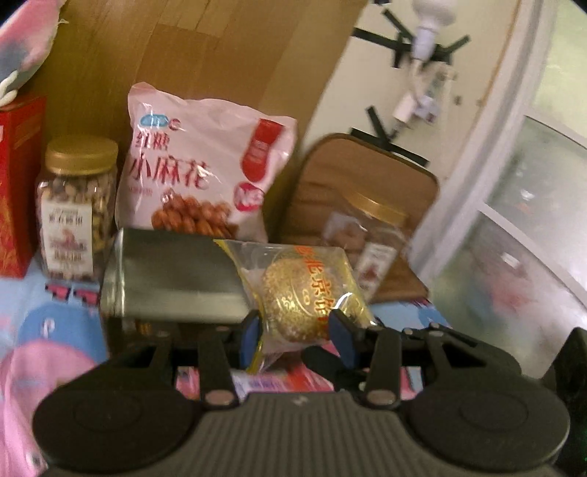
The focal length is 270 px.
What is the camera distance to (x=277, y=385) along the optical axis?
9.17 inches

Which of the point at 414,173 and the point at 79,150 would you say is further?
the point at 414,173

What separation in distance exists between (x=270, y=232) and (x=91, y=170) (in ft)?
1.031

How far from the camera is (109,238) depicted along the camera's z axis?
259 millimetres

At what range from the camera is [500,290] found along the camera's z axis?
1.601 ft

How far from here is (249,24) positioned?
0.258 metres

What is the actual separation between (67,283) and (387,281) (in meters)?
0.553

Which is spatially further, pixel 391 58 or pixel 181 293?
pixel 391 58

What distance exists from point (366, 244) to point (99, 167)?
33.1cm

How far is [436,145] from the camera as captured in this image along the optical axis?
52.0 centimetres

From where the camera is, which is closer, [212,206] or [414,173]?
[212,206]

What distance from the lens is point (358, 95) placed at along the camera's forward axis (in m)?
0.390

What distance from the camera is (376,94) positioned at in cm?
39.8

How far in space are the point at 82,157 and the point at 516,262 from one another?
73.9 centimetres

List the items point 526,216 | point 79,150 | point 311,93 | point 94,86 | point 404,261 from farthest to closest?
point 404,261 → point 526,216 → point 311,93 → point 94,86 → point 79,150

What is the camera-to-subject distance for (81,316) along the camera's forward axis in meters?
0.212

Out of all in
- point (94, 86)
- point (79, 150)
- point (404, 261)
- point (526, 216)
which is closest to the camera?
point (79, 150)

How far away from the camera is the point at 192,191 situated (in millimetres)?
288

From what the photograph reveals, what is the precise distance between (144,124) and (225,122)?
4.03 inches

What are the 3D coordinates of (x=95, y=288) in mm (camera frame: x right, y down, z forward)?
(-239, 42, 251)

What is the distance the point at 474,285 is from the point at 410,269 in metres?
0.175

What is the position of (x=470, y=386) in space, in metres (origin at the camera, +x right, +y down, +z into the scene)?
(0.044, 0.035, 0.055)

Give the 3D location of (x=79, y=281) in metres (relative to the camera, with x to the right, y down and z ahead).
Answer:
(-0.259, 0.034, 0.241)
